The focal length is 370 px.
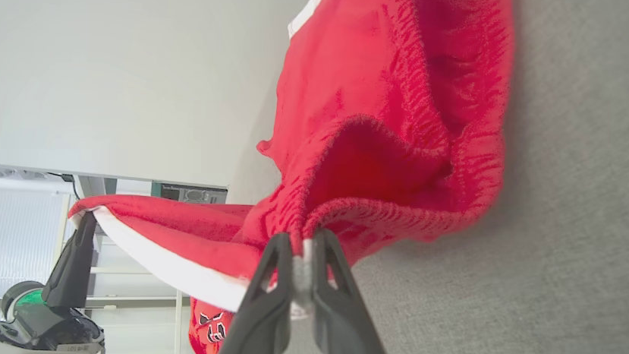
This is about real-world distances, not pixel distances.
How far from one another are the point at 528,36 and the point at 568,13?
0.01 metres

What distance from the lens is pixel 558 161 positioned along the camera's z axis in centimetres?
12.2

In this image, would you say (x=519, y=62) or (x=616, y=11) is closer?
(x=616, y=11)

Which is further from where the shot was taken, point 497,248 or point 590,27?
point 497,248

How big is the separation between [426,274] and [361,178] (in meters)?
0.06

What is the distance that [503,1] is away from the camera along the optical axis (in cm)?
14.6

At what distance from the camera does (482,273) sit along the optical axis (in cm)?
14.5

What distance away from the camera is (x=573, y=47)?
120 mm

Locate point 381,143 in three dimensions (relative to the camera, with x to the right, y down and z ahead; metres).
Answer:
(0.025, -0.012, 0.142)

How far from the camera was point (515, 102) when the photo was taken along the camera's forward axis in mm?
135

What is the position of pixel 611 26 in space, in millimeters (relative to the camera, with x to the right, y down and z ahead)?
(86, -44, 111)

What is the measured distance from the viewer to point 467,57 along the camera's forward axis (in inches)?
6.40

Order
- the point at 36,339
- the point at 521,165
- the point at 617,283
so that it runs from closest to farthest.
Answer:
the point at 617,283, the point at 521,165, the point at 36,339

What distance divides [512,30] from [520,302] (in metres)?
0.10

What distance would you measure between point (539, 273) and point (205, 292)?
0.372 feet

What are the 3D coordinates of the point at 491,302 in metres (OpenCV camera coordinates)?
(0.065, 0.046, 0.141)

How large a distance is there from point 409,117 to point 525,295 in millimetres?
81

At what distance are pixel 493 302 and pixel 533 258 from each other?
24mm

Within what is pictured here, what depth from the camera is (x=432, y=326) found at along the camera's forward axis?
6.56 inches

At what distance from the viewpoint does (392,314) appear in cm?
19.1

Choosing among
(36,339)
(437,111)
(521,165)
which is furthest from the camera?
(36,339)

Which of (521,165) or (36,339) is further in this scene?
(36,339)

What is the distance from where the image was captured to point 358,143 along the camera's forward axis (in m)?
0.14
